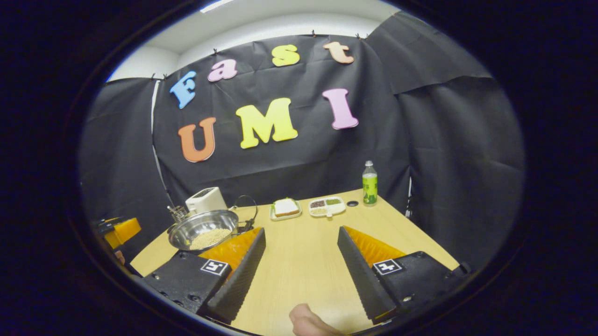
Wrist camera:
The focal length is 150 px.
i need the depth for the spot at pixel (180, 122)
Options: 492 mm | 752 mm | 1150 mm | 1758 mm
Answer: 752 mm
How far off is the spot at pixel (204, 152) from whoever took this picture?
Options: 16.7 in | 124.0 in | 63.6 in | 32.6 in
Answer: 32.6 in
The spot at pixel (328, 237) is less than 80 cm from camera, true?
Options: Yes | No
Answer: Yes
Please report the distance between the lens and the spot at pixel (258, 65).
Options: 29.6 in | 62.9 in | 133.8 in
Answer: 29.6 in
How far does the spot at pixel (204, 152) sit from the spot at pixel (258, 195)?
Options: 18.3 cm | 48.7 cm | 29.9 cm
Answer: 48.7 cm
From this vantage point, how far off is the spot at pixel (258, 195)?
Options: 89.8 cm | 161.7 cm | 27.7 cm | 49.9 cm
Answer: 89.8 cm
